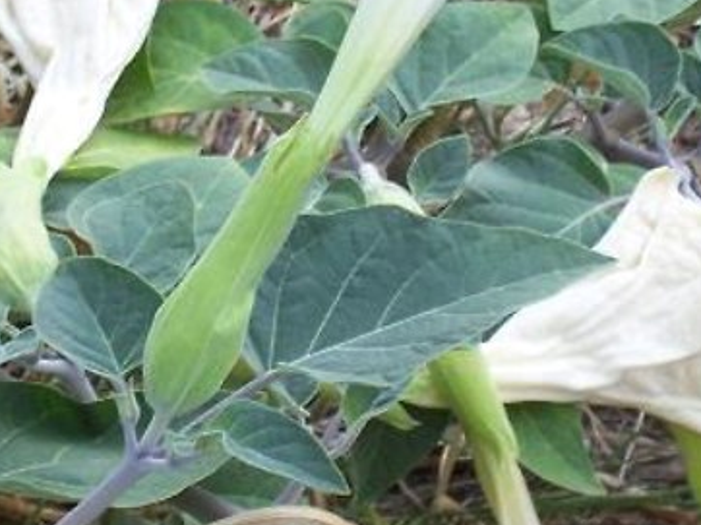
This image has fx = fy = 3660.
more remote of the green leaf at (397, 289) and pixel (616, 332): Pixel (616, 332)
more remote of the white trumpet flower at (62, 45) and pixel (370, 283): The white trumpet flower at (62, 45)
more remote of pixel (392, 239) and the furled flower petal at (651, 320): The furled flower petal at (651, 320)
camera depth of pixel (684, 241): 31.9 inches
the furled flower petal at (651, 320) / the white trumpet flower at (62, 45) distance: 5.8 inches
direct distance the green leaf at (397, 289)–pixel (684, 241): 7.2 inches
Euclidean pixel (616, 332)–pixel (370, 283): 7.1 inches
